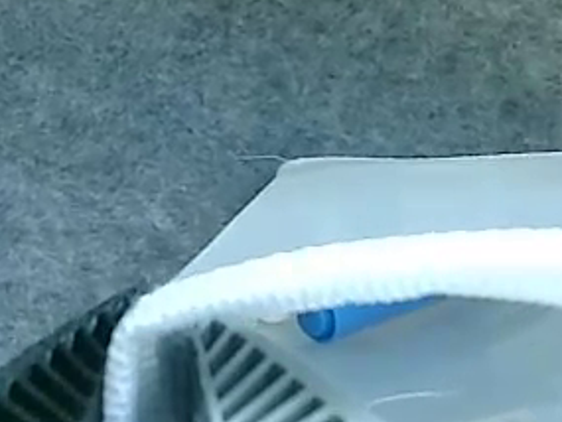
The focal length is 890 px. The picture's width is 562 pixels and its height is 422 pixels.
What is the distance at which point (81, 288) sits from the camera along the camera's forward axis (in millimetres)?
274

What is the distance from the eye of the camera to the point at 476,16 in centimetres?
32.0

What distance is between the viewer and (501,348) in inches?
10.99

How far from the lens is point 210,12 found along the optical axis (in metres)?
0.304

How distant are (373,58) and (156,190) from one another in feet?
0.290

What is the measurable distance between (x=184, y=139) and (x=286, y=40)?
0.166ft

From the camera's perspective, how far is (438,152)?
0.305m

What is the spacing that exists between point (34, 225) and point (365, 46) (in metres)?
0.128

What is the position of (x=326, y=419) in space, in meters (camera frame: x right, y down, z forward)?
(0.005, 0.023, 0.101)

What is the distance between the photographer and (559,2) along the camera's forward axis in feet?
1.070

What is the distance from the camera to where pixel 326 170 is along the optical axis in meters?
0.296

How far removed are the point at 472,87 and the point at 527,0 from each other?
0.040 m

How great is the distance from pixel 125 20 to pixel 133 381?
0.209 m

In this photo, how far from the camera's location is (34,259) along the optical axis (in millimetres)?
274

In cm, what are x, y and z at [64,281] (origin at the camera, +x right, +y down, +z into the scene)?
(-6.8, 2.2, 27.4)

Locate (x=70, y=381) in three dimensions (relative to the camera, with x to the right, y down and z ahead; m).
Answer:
(-0.026, 0.021, 0.110)

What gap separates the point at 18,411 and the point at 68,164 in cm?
19.1

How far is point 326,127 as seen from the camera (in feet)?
0.987
